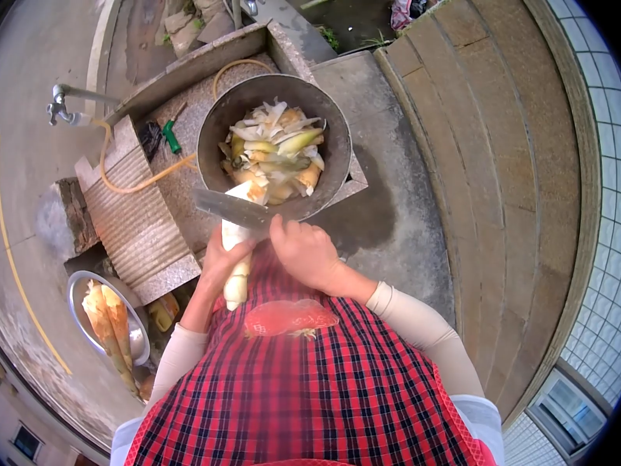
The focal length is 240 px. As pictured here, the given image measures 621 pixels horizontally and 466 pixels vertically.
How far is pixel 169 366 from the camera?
0.947ft

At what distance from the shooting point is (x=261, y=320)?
0.982 feet

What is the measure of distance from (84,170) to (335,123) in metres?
0.786

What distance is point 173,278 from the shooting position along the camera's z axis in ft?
1.954

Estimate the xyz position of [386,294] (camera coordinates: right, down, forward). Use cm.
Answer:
(11.1, 8.9, 32.9)

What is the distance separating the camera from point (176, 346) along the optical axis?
0.999 ft

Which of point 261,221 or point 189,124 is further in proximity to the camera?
point 189,124

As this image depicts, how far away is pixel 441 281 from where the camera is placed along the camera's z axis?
150.8 centimetres

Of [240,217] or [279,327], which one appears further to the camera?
[240,217]

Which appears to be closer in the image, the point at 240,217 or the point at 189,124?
the point at 240,217

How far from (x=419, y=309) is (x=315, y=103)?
459mm

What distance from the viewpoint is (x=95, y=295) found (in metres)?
0.483

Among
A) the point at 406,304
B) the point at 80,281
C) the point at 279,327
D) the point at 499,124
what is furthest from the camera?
the point at 499,124

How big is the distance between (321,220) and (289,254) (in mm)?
1019

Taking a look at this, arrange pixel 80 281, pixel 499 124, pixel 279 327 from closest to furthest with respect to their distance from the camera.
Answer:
1. pixel 279 327
2. pixel 80 281
3. pixel 499 124

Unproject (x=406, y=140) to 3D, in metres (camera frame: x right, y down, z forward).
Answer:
(0.574, -0.543, 1.261)

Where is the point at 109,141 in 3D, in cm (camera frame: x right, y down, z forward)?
(-60.5, -28.5, 49.7)

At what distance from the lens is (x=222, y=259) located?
0.348m

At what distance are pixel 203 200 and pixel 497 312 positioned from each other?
1.606 metres

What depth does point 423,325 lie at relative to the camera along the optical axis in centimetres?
30.3

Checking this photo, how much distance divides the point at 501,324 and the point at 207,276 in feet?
5.268

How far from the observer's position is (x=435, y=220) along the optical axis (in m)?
1.432

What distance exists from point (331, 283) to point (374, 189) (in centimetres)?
106.4
